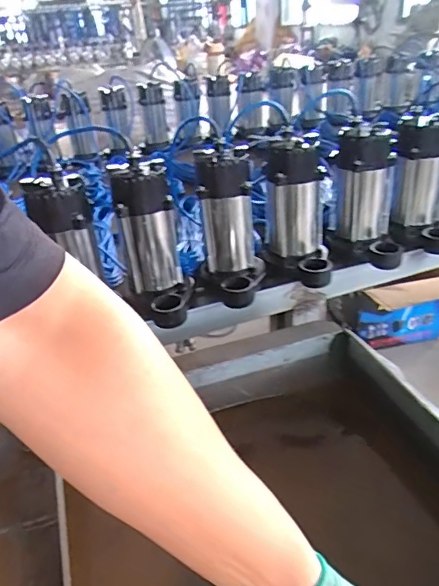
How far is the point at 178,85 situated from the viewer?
175.0 cm

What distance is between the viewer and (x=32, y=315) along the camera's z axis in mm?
255

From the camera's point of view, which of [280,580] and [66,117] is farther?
[66,117]

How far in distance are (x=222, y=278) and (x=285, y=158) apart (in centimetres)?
23.3

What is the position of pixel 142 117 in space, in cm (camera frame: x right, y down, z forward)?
(-29.4, -67.0, 180.5)

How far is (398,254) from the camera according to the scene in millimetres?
855

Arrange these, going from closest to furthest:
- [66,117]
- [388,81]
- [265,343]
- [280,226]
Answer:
[265,343]
[280,226]
[66,117]
[388,81]

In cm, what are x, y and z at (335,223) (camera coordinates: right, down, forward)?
(24.5, -14.7, 99.6)

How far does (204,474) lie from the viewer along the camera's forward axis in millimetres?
285

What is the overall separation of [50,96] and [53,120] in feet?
0.305

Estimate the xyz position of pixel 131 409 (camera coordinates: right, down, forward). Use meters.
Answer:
(-0.051, 0.067, 0.271)

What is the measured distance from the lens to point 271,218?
0.894 metres

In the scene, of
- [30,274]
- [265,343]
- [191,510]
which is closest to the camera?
[30,274]

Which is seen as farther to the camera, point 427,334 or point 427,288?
point 427,334

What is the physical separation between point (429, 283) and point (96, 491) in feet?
5.607

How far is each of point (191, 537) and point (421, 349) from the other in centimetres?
189.6

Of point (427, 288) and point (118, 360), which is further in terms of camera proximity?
point (427, 288)

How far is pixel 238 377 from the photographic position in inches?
27.96

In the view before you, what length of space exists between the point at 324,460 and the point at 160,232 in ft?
1.474

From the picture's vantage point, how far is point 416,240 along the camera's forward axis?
3.063 feet

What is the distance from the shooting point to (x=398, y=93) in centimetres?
209.2

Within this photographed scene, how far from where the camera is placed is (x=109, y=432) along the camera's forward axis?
0.885 feet

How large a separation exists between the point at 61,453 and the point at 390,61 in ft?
7.072
